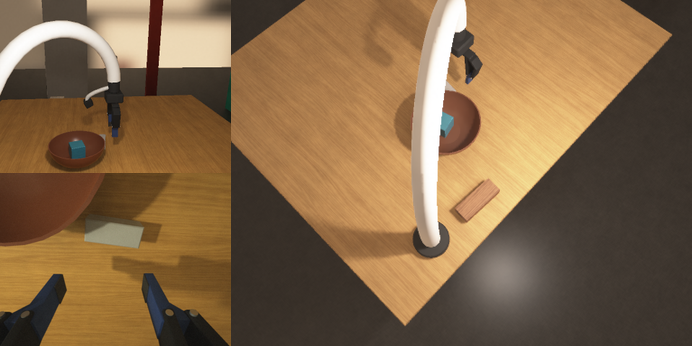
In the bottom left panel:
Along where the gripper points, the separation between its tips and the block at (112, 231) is 0.032 meters.
